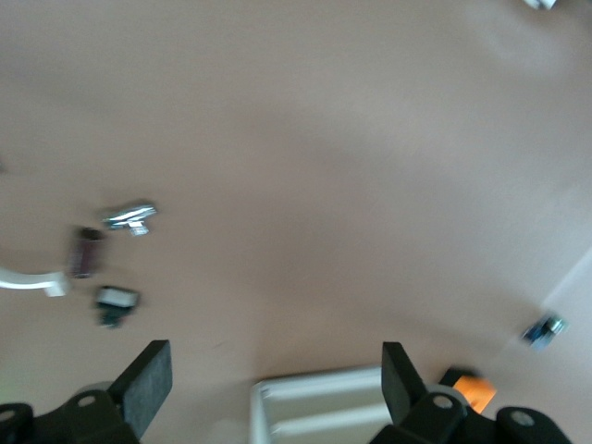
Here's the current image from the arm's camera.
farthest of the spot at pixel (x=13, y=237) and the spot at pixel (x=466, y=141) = the spot at pixel (x=466, y=141)
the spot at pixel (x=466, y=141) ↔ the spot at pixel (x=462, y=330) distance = 15.4 inches
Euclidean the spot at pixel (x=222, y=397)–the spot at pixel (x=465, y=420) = 24.7 inches
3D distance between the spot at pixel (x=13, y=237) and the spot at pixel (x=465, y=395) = 31.6 inches
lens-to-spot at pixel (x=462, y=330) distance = 27.9 inches
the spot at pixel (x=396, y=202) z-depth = 21.3 inches
